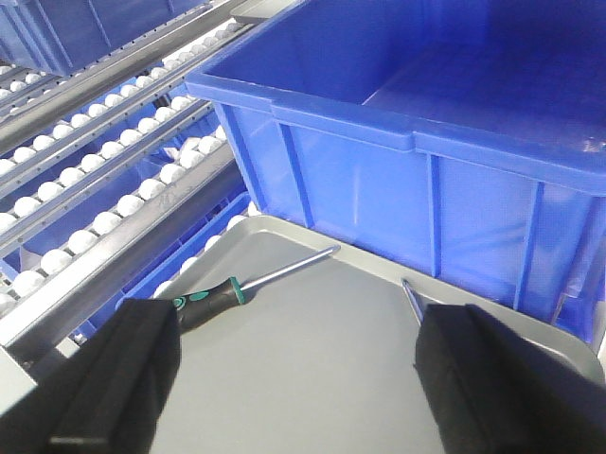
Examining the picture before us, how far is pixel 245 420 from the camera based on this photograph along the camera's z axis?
35.4 centimetres

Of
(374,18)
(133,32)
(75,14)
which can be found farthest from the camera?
(133,32)

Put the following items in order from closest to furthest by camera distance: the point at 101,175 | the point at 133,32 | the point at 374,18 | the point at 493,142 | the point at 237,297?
the point at 493,142
the point at 237,297
the point at 374,18
the point at 101,175
the point at 133,32

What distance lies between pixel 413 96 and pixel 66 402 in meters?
0.629

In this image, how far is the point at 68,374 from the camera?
8.3 centimetres

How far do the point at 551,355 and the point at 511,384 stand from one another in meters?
0.304

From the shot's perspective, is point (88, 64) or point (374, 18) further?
point (88, 64)

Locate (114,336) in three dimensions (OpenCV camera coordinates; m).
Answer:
(-0.038, 0.025, 0.095)

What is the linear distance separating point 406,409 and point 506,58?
0.531m

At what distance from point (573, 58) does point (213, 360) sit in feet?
1.956

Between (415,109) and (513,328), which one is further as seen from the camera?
(415,109)

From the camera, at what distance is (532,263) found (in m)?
0.325

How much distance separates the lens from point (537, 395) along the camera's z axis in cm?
7.7

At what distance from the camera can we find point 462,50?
70.3 centimetres

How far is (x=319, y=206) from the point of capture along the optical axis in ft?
1.455

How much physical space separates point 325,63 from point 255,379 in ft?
1.185

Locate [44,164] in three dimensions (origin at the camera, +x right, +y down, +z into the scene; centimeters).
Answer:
(-39.4, -7.2, 72.0)

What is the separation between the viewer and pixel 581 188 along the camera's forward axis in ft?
0.810

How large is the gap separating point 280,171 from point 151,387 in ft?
1.167

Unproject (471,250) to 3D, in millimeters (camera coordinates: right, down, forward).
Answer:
(128, 29, 354)

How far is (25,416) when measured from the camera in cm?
7.3

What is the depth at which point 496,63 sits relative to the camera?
66.0 centimetres

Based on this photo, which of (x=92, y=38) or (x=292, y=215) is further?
(x=92, y=38)
